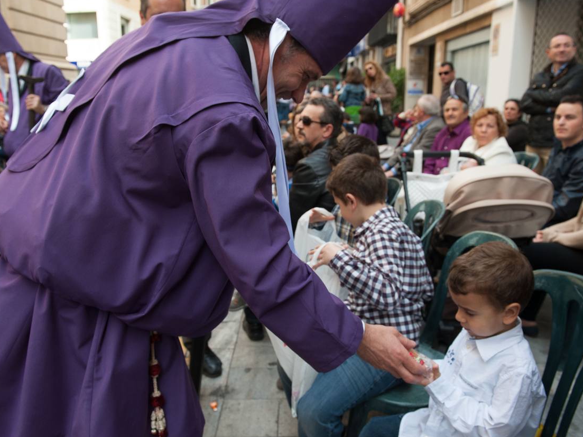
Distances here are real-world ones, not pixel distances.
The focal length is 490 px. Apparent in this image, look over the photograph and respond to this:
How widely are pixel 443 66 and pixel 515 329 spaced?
21.3 ft

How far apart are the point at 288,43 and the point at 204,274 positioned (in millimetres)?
659

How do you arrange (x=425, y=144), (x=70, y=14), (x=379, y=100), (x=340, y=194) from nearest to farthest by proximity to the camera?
(x=340, y=194) < (x=425, y=144) < (x=379, y=100) < (x=70, y=14)

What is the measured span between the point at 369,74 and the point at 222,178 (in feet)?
28.5

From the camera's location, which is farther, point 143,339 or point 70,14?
point 70,14

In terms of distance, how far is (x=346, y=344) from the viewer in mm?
1234

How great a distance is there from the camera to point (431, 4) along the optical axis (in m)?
14.4

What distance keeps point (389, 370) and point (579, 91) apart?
205 inches

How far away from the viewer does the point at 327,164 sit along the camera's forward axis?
134 inches

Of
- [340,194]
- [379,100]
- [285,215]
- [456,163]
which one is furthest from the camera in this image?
[379,100]

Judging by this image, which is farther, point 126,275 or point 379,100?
point 379,100

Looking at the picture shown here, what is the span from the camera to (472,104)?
23.3 feet

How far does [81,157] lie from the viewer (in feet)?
3.85

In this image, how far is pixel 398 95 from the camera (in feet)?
55.9

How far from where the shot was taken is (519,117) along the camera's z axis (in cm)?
607

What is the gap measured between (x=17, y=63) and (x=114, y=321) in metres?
4.25

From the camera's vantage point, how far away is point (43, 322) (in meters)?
1.22

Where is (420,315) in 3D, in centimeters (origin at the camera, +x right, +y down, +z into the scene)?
(58, 44, 226)

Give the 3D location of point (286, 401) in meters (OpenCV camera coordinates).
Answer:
(-0.03, 1.07, 2.90)

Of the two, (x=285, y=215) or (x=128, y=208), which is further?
(x=285, y=215)

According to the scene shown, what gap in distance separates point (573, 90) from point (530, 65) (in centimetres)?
359

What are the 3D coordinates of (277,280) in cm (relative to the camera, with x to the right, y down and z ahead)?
(-3, 14, 113)

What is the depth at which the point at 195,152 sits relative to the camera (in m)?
1.06
